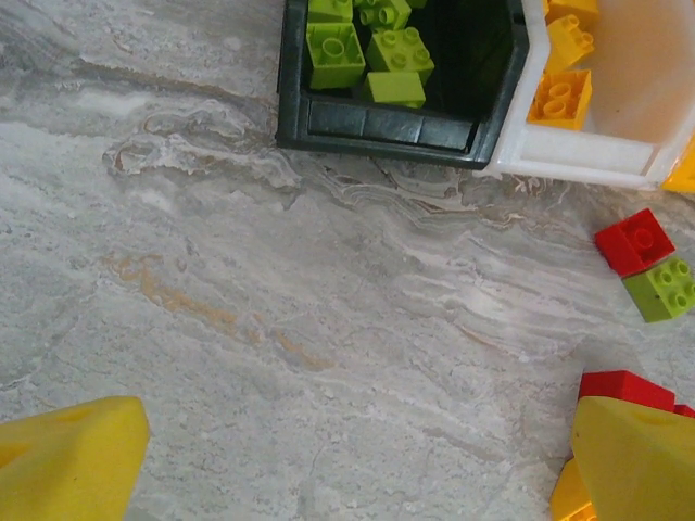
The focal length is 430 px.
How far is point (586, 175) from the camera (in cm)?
25.7
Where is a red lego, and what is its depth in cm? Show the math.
Pixel: (635, 243)
Opposite edges: (607, 260), (660, 226)
Apparent size = √((660 - 607)² + (260 - 226)²) = 63 px
Real size ≈ 3.8 cm
Depth = focal length · real size / apparent size = 430 · 3.8 / 63 = 25.9 cm
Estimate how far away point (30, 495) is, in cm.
6.3
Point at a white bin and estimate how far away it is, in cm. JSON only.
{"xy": [637, 130], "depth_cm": 27.6}
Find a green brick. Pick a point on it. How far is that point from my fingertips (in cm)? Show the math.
Where the fingertips would meet: at (358, 421), depth ≈ 9.3 cm
Green brick: at (662, 292), depth ≈ 25.9 cm
Ahead = object depth - fingertip depth = 25.9 - 9.3 = 16.6 cm
Right of the fingertips ≈ 18.9 cm
Down from the fingertips ≈ -1.6 cm
Total distance = √(ahead² + right² + down²) = √(16.6² + 18.9² + (-1.6)²) = 25.2 cm
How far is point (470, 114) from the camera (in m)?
0.25
